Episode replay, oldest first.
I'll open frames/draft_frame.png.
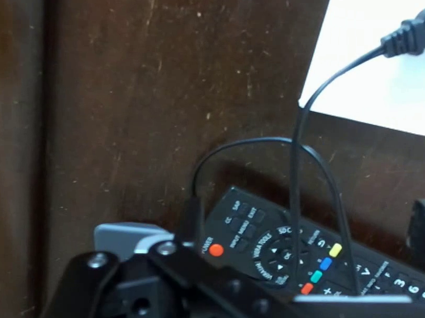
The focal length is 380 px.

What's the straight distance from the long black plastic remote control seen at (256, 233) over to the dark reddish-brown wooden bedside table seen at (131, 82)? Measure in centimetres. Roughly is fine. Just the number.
11

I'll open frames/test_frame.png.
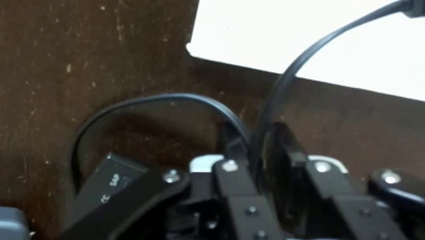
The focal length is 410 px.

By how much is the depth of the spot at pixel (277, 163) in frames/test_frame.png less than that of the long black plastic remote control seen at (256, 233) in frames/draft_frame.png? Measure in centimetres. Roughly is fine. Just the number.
6

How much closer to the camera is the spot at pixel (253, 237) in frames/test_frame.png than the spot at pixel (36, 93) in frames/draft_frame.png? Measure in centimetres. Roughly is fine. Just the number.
13

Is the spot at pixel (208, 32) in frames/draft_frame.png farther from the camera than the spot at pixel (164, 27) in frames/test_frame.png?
yes

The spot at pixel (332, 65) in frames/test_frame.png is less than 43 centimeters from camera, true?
yes

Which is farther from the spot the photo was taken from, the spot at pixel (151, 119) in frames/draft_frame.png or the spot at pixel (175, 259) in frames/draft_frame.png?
spot at pixel (151, 119) in frames/draft_frame.png

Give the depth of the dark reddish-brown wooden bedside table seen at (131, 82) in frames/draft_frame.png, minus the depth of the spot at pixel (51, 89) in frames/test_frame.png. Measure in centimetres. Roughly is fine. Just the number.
5

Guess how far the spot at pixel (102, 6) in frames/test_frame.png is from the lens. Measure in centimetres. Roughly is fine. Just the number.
16

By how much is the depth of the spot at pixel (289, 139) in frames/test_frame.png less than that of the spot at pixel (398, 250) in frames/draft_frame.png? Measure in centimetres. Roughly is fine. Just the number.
10

